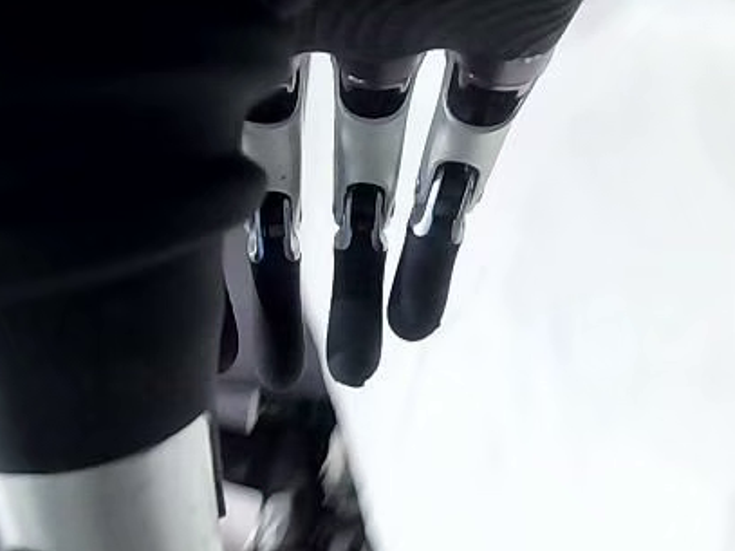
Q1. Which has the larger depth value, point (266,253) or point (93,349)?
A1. point (266,253)

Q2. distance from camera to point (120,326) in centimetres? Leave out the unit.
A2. 5

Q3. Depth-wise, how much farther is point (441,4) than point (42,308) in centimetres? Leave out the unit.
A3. 4

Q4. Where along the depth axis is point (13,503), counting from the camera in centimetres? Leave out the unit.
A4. 6

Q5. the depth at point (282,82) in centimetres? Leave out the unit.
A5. 7

